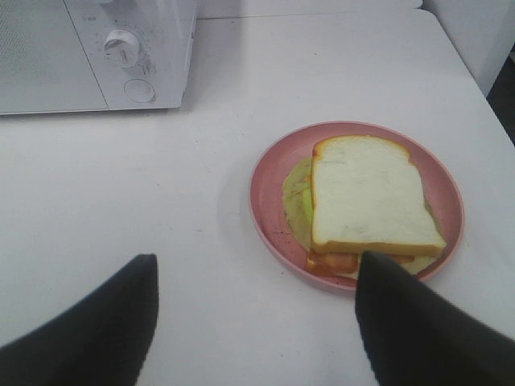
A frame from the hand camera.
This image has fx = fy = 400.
[INFO] the smaller round button seen at <140, 92>_width (cm): 3.6
[INFO] the smaller round button seen at <140, 92> distance to camera (cm): 49.7
[INFO] estimated depth of the pink plate seen at <276, 164> (cm): 45.4
